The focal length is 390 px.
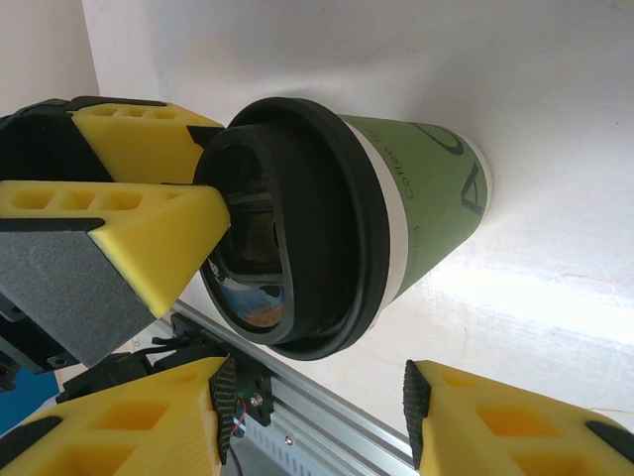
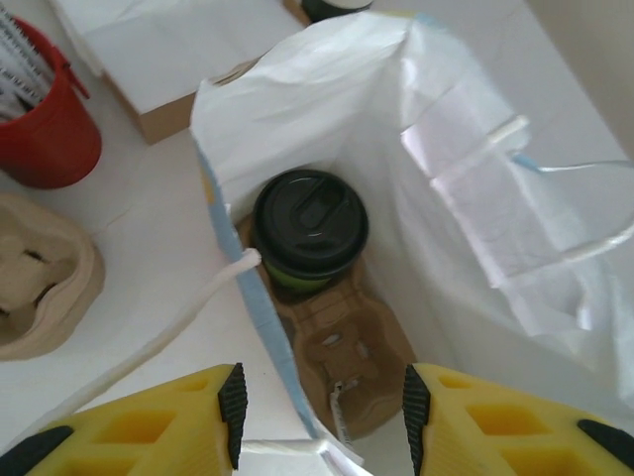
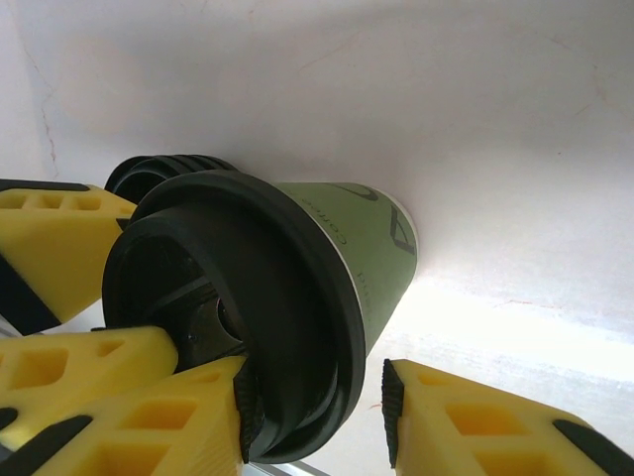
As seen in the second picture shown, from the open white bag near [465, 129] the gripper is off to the left.
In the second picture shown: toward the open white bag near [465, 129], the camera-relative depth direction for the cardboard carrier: closer
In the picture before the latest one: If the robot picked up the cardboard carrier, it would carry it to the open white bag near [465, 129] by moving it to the right in the frame.
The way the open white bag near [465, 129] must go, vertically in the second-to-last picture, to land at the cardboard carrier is down.
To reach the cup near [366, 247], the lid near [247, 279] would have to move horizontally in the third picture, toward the right.
